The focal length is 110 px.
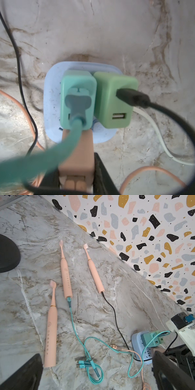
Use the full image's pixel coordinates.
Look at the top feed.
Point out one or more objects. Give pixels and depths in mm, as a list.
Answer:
- blue power strip (51, 94): 114 mm

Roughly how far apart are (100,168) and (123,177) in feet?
0.630

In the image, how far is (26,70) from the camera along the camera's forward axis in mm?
125

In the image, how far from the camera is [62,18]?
0.409 feet

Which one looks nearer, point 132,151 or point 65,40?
point 65,40

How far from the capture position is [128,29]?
0.153 m

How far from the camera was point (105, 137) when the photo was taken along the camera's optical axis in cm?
15.2

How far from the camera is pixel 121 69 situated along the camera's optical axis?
165mm

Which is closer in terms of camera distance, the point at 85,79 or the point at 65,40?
the point at 85,79

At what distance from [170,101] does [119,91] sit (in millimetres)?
161

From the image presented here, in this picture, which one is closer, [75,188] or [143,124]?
[75,188]

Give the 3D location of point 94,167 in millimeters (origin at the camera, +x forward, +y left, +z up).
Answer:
(73, 3, -43)

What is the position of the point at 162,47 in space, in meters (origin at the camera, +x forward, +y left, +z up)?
(0.176, -0.089, 0.066)

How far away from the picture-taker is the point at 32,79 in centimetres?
13.0

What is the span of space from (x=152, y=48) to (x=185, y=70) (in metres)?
0.069

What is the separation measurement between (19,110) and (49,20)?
11.5cm

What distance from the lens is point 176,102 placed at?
21.1cm

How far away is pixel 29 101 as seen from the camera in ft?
0.444
